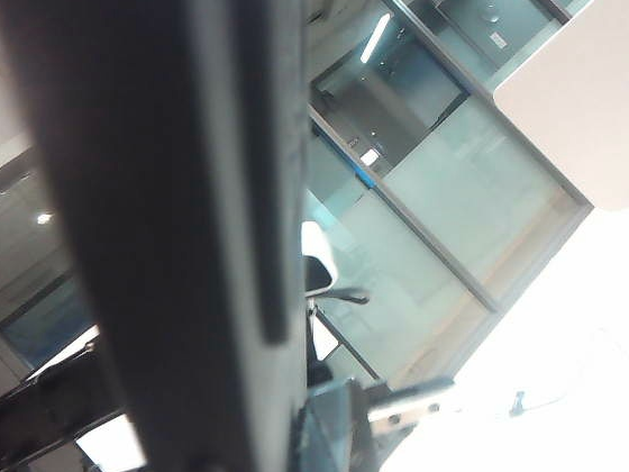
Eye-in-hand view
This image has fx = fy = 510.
the depth at point (516,156) (feet)? Answer in JSON. Answer: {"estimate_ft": 10.9}
Depth estimate for point (461,450), please. Answer in feet. Answer in JSON. Answer: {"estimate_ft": 2.5}
does the camera sit more than 0.4ft from point (166,308)
Answer in JSON. Answer: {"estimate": false}
